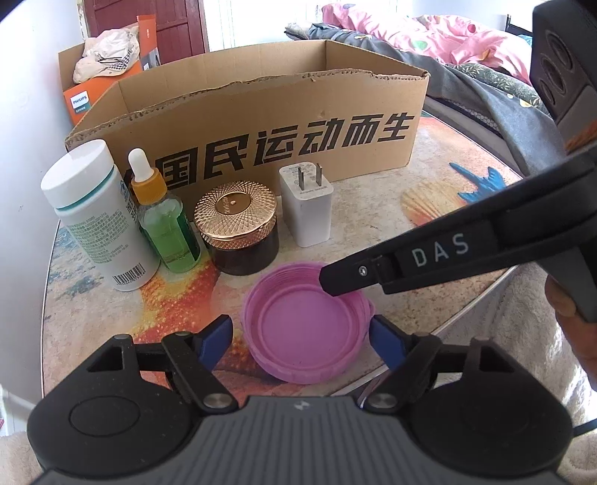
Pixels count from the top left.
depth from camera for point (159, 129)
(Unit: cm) 15.9cm.
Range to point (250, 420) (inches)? 2.1in.
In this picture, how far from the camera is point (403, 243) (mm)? 85mm.
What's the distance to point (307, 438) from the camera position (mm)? 49mm.
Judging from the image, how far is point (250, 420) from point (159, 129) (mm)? 182mm.
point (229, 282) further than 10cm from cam Yes.
